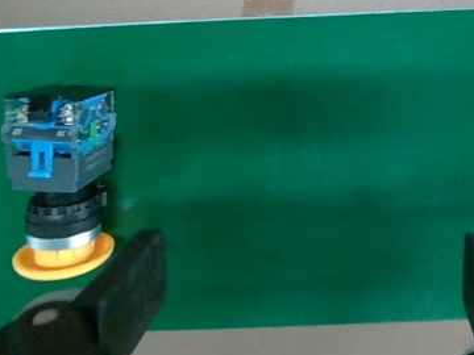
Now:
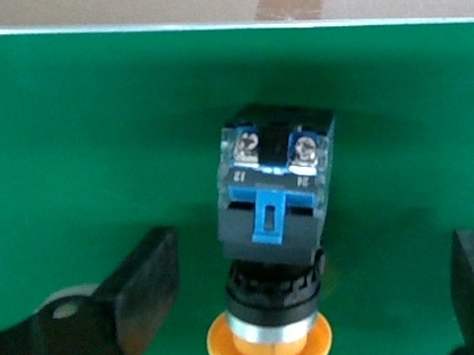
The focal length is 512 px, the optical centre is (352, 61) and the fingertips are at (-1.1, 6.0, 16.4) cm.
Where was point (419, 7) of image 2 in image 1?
[370, 4]
